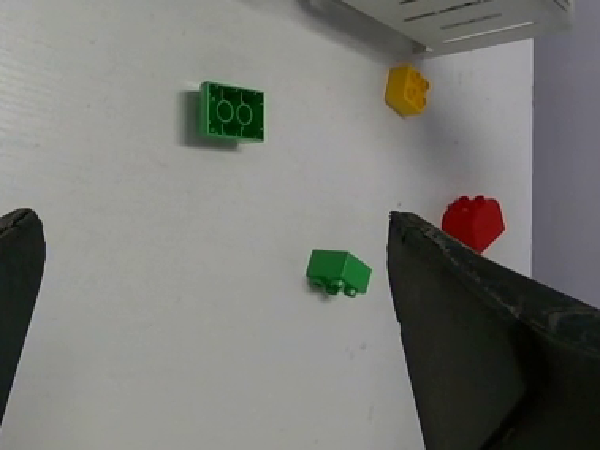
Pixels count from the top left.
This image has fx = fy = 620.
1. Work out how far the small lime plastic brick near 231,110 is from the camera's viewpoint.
The small lime plastic brick near 231,110 appears at a camera distance of 37.4 centimeters.
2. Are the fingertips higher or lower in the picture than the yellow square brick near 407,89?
In the picture, the fingertips appear lower than the yellow square brick near 407,89.
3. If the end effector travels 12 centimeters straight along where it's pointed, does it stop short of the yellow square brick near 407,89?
yes
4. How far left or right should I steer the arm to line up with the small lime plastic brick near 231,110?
Laterally, the small lime plastic brick near 231,110 lies away from the gripper tips by 0.2 centimeters to the right.
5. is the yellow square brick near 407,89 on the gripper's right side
yes
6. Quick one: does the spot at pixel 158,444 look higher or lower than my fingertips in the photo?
In the photo, the spot at pixel 158,444 appears lower than the fingertips.
